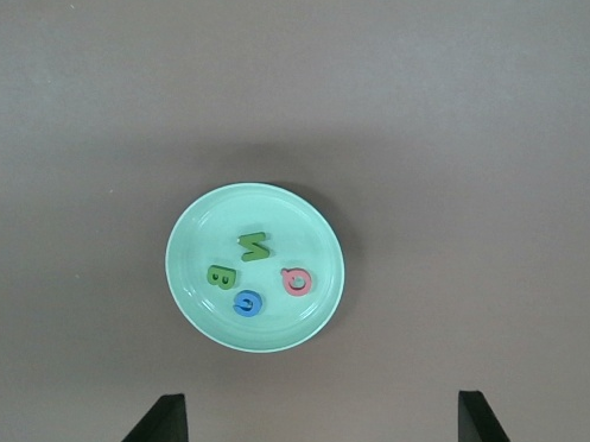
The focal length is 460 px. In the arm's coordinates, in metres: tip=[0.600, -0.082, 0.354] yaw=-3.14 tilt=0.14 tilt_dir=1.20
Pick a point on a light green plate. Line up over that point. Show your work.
Light green plate: at (216, 233)
Where the gripper would land: (356, 206)
Error right in the picture ≈ -0.158 m
Error up in the picture ≈ -0.030 m
Picture right, in the arm's axes = (cos(yaw), sin(yaw)) = (cos(-3.14), sin(-3.14)) = (-1.000, -0.002)
Picture up, in the arm's axes = (-sin(yaw), cos(yaw)) = (0.002, -1.000)
Move = error right × picture right + error up × picture up = -0.158 × (-1.000, -0.002) + (-0.030) × (0.002, -1.000) = (0.158, 0.030) m
Goal = tip + move = (0.600, -0.082) + (0.158, 0.030) = (0.758, -0.052) m
Length of the move = √(0.158² + 0.030²) = 0.161 m
Lined up before moving (within 0.02 m)? 0.161 ≥ 0.02, so no
